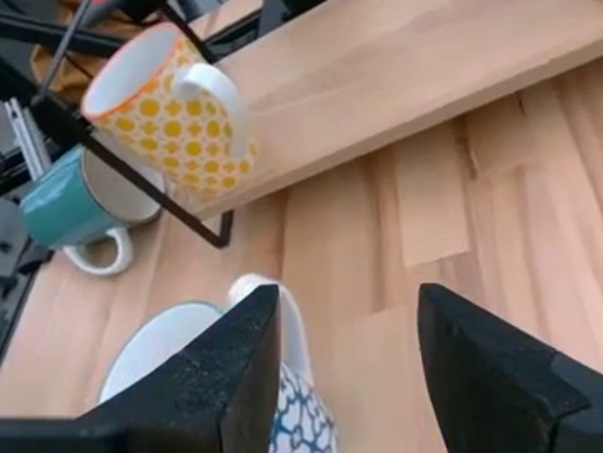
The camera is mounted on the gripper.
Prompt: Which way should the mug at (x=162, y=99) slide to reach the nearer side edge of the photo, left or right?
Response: left

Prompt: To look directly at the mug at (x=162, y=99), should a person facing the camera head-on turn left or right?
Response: right

